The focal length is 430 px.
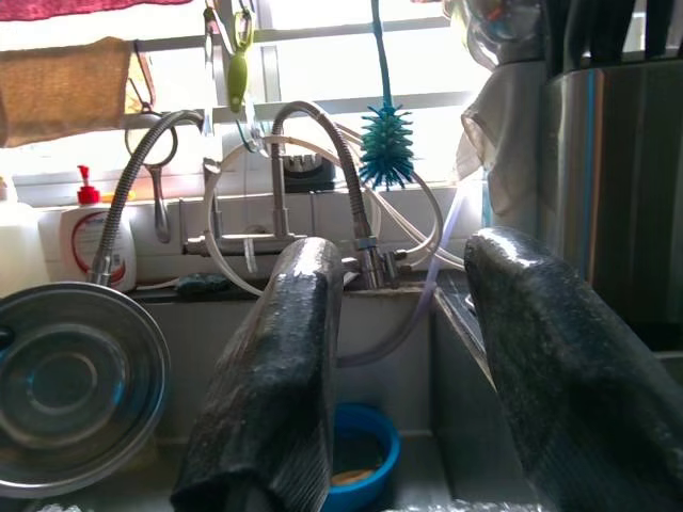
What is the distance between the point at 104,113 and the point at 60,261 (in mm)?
238

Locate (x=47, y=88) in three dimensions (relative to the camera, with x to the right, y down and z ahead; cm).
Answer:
(-42.4, -23.6, 61.8)

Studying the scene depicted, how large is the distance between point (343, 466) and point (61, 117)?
628 mm

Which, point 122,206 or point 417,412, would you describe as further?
point 417,412

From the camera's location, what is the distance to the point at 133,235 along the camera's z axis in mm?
643

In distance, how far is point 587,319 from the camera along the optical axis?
6.0cm

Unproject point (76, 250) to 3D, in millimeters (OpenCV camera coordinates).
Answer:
(-364, 0, 588)

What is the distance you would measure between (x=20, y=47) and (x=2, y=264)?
1.034 feet

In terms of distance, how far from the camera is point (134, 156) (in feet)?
1.516

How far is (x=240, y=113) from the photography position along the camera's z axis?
0.553 m

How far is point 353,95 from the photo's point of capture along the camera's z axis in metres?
0.667

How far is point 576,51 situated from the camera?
0.371 meters

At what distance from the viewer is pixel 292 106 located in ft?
1.728

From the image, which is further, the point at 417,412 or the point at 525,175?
the point at 417,412

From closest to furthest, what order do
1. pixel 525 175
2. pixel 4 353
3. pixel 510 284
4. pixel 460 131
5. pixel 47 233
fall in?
pixel 510 284 → pixel 4 353 → pixel 525 175 → pixel 460 131 → pixel 47 233

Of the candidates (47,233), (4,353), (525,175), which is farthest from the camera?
(47,233)

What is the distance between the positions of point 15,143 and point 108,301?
1.447 ft

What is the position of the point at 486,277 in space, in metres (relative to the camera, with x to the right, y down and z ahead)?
(0.029, 0.005, 0.085)

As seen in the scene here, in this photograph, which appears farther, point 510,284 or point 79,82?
point 79,82

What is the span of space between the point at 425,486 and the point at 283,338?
0.541m

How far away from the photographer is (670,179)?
35.5 centimetres

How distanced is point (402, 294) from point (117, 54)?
52.4 centimetres

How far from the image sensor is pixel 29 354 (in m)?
0.338
